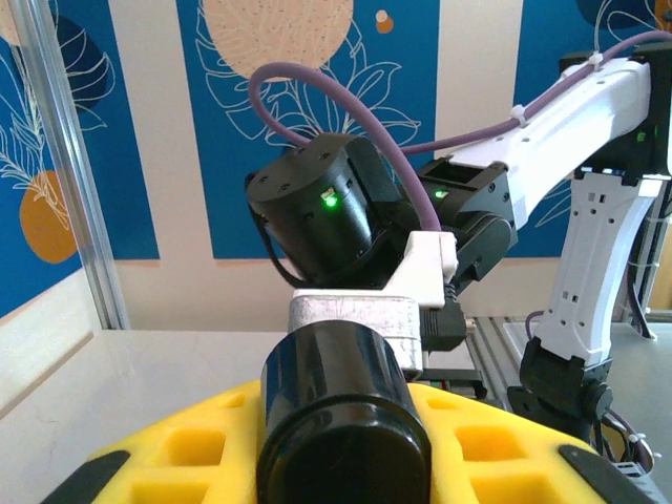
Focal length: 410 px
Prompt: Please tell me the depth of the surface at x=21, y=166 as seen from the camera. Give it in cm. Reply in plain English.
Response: I'd say 65.7 cm.

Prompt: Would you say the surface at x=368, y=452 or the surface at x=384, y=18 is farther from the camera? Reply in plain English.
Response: It's the surface at x=384, y=18.

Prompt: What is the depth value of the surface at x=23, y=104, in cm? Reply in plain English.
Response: Looks like 66.3 cm.

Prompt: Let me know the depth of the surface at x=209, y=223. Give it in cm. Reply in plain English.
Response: About 78.5 cm from the camera.

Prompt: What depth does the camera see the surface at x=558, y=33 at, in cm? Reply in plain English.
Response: Maybe 62.0 cm.

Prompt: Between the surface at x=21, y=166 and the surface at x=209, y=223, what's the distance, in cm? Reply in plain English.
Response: About 30.6 cm apart.

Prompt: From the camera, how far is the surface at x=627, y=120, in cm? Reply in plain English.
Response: I'd say 33.2 cm.

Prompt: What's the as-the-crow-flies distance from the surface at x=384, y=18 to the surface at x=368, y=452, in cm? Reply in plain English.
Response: I'd say 69.7 cm.

